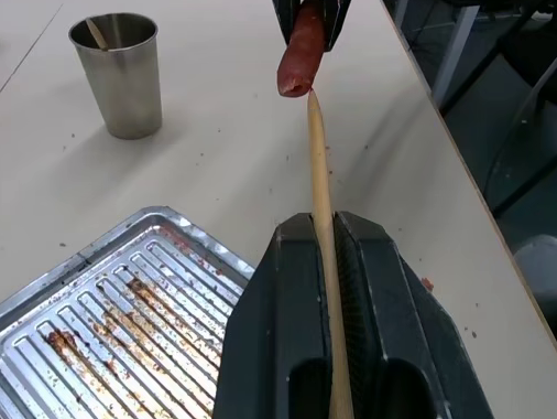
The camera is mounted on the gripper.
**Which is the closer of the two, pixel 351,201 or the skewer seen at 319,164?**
the skewer seen at 319,164

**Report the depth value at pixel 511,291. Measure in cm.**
27.4 centimeters

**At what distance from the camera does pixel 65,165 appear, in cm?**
33.8 centimeters

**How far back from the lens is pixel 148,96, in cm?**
34.6 centimeters

